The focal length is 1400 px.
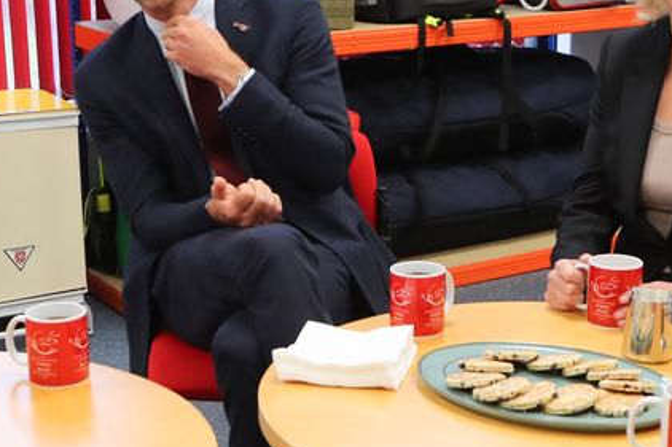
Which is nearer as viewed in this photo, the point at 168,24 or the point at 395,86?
the point at 168,24

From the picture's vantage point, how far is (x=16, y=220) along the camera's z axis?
376 cm

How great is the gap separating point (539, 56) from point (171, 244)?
7.43 feet

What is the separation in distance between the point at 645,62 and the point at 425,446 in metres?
1.14

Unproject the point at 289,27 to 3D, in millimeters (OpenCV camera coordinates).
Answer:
(-90, -383, 2783)

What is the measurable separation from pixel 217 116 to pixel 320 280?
16.1 inches

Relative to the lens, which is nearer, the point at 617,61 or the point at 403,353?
the point at 403,353

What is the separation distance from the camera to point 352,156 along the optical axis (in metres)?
2.76

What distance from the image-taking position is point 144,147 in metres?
2.73

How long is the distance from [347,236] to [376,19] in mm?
1499

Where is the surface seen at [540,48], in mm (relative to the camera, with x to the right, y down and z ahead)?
(698, -597, 4757)

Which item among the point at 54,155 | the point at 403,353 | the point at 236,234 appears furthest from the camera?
the point at 54,155

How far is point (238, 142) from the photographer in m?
2.71

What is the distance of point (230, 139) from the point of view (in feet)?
9.02

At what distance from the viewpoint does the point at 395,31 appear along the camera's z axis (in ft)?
13.1

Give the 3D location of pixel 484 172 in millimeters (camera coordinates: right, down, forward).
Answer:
(470, -161, 4394)

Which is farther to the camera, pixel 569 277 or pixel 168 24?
pixel 168 24

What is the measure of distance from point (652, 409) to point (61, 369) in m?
0.77

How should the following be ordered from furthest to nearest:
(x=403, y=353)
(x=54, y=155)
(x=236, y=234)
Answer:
(x=54, y=155)
(x=236, y=234)
(x=403, y=353)

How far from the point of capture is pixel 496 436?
170cm

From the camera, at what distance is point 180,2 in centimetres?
274

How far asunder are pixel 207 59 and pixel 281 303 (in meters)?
0.51

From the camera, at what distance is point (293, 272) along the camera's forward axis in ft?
7.97
